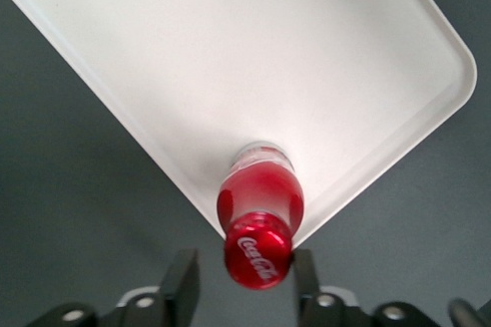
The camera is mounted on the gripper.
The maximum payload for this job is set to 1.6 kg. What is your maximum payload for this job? My maximum payload for this job is 1.6 kg.
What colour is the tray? White or off-white
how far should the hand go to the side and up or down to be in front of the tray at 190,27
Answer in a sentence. That's 5.0 cm left and 12.0 cm up.
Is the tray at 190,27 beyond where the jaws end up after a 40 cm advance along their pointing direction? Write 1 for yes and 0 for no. 0
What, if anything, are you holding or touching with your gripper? The bottle is between or just in front of my gripper fingers, but I can't tell whether they are touching it.
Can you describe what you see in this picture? A red and clear bottle with a Coca-Cola cap is near the corner of a white tray on a dark grey surface, with black gripper fingers at the bottom edge of the view.
